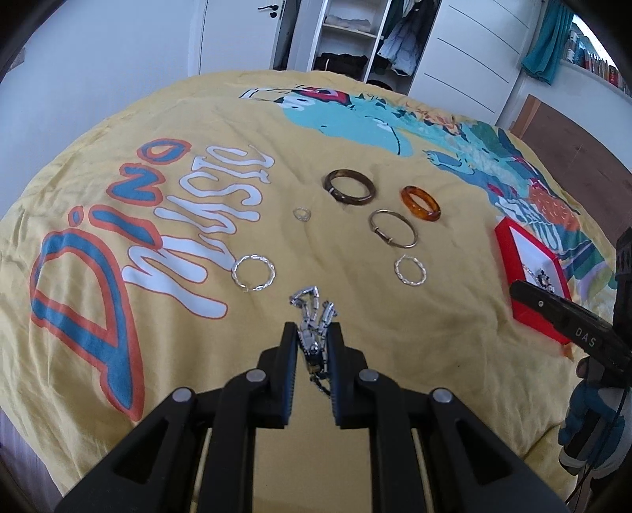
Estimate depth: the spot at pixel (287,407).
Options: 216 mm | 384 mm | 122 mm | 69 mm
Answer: 69 mm
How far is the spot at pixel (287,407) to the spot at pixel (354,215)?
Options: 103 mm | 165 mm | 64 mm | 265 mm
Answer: 265 mm
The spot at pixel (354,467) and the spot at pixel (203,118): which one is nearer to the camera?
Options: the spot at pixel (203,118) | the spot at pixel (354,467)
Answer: the spot at pixel (354,467)
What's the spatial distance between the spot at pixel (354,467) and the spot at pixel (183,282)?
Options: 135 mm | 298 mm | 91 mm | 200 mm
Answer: 200 mm
